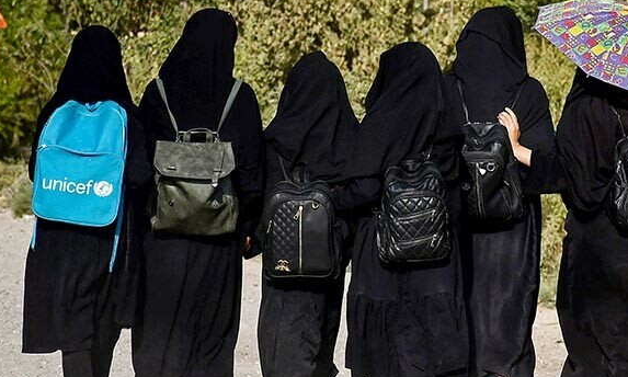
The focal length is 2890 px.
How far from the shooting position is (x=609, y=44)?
40.2 ft

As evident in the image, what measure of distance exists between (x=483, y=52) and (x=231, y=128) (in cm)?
122

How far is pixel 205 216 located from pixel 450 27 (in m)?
13.2

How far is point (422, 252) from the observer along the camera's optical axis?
1217 cm

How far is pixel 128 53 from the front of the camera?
1225 inches

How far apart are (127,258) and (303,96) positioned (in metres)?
1.07

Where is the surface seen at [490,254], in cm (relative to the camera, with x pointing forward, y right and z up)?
(1302, 79, -30)

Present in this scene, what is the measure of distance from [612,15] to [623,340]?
1.43m

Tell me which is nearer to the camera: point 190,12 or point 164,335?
point 164,335

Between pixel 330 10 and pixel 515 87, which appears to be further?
pixel 330 10

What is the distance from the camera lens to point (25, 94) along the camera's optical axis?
42865 mm

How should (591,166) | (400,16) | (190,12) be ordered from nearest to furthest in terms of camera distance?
(591,166) < (400,16) < (190,12)

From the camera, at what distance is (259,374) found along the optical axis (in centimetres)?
1739

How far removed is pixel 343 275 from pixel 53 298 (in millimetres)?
1341

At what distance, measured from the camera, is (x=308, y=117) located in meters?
13.0

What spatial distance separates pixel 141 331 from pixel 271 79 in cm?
1555

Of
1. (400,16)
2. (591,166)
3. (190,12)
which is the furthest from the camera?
(190,12)

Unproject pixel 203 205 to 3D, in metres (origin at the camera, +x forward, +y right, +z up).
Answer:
(12.72, -0.49, -0.07)

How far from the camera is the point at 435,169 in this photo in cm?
1234

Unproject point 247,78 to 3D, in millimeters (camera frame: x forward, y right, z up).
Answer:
(28356, -655, 1079)

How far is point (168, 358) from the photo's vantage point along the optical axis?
13084mm

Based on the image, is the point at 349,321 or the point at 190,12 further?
the point at 190,12

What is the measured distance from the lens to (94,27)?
43.0 feet
